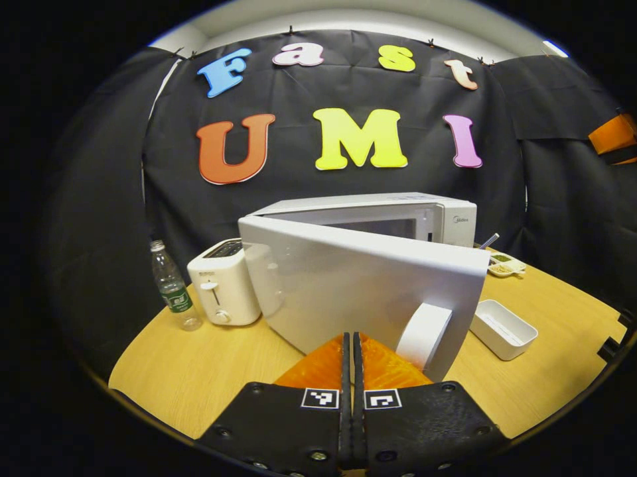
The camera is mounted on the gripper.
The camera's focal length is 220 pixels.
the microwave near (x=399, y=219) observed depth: 34.5 cm.
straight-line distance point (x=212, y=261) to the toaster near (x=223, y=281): 5.1 cm.
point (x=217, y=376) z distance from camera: 24.5 cm.
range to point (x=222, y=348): 31.7 cm.
